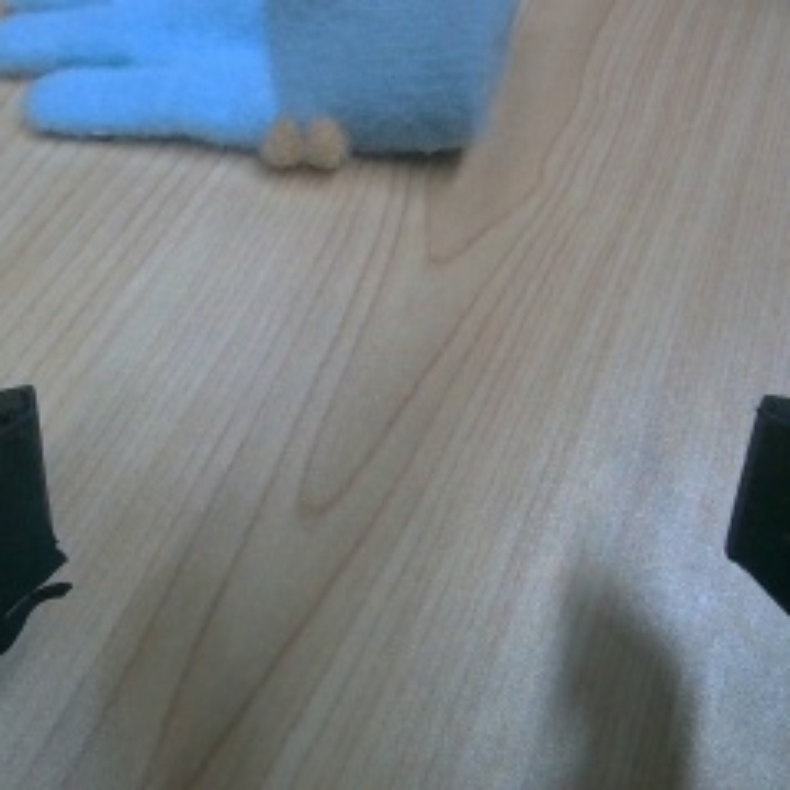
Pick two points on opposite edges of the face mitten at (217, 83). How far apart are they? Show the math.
Actual span: about 10.4 cm
Endpoints: (31, 83), (495, 83)
Span in pixels = 495 - 31 = 464 px
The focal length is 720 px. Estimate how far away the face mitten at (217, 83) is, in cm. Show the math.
Distance = focal length * actual span / span in pixels = 720 * 10.4 / 464 = 16.1 cm
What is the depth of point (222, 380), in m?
0.129
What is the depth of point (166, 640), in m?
0.106
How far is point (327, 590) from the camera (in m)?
0.109
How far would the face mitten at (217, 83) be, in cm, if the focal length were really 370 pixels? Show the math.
Distance = focal length * actual span / span in pixels = 370 * 10.4 / 464 = 8.3 cm
